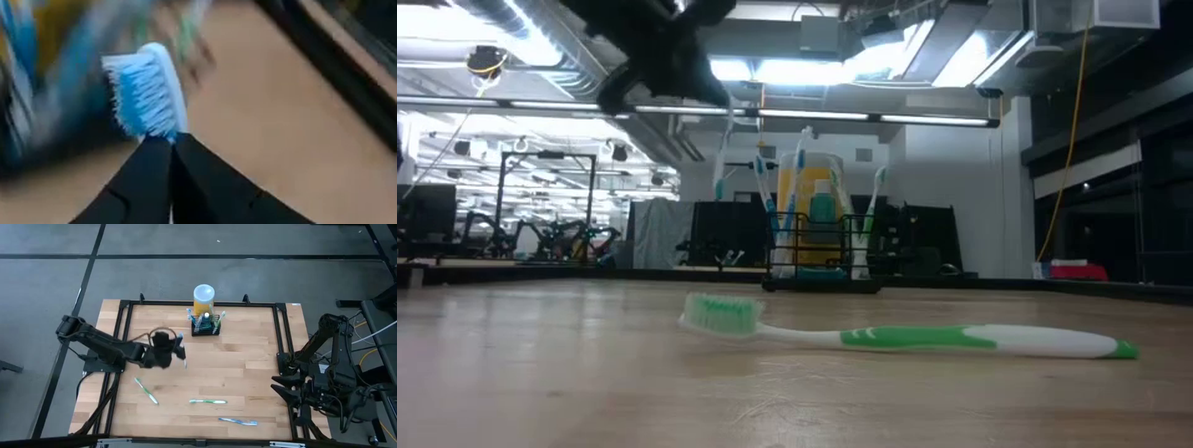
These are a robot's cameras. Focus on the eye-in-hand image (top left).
**Question:** I wonder if pixel [84, 34] is further away from the camera than the blue toothbrush at [144, 91]. Return a boolean.
**Answer:** True

**Question:** Can you tell how far pixel [268, 110] is from the camera? Tell me briefly.
**Answer:** Looking through the camera, pixel [268, 110] is about 53.2 cm away.

**Question:** From the camera's viewpoint, is pixel [380, 165] closer in than pixel [42, 206]? Return a boolean.
**Answer:** False

**Question:** For my depth test, please say which of pixel [323, 28] and pixel [246, 53] is the farther object. Tell me briefly.
**Answer:** Of the pair pixel [323, 28] and pixel [246, 53], the one farther out is pixel [323, 28].

